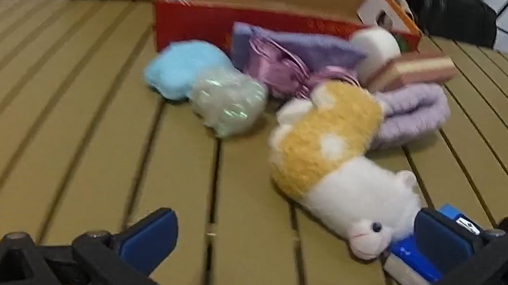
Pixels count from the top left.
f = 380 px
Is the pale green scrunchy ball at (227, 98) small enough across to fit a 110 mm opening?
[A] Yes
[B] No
[A]
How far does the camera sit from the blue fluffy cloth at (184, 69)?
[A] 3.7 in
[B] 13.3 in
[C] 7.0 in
[B]
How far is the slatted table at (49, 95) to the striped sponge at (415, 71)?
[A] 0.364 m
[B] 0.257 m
[A]
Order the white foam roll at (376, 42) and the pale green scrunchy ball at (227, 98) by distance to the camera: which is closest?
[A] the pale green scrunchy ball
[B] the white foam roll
[A]
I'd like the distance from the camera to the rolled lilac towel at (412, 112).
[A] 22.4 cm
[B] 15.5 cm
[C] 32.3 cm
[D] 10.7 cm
[C]
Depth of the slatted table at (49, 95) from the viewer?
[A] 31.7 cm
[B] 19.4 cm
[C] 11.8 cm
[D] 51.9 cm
[A]
